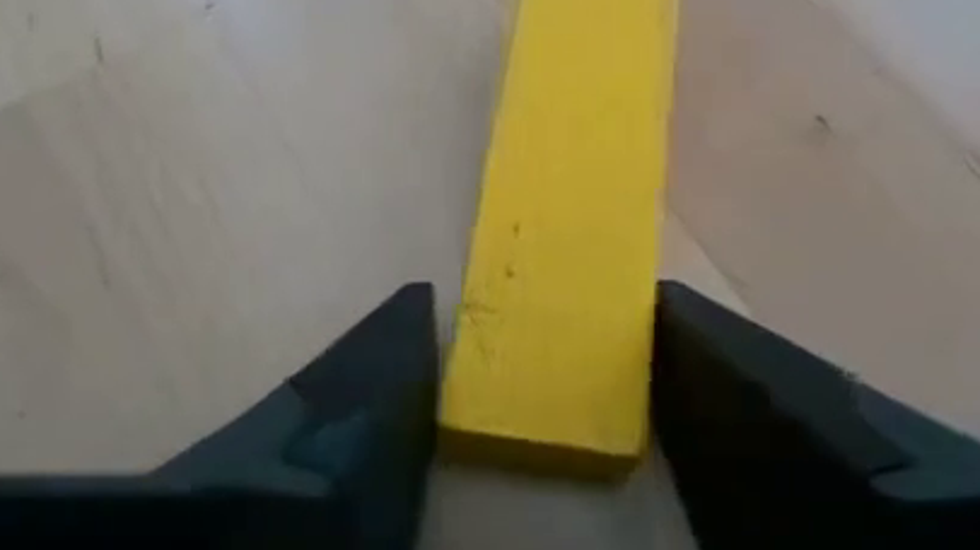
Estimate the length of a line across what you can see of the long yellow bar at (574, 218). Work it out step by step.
Physical size ≈ 2.4 cm
Edge pixels: (475, 208), (660, 228)
Size in pixels = √((660 − 475)² + (228 − 208)²) = 186 px
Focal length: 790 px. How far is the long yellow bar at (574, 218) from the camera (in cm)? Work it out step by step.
Depth = focal length × physical size / size in pixels = 790 × 2.4 / 186 = 10.2 cm
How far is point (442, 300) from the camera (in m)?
0.113
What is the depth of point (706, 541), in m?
0.086
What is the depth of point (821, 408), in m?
0.069
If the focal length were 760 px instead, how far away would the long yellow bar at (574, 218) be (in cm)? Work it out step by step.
Depth = focal length × physical size / size in pixels = 760 × 2.4 / 186 = 9.8 cm
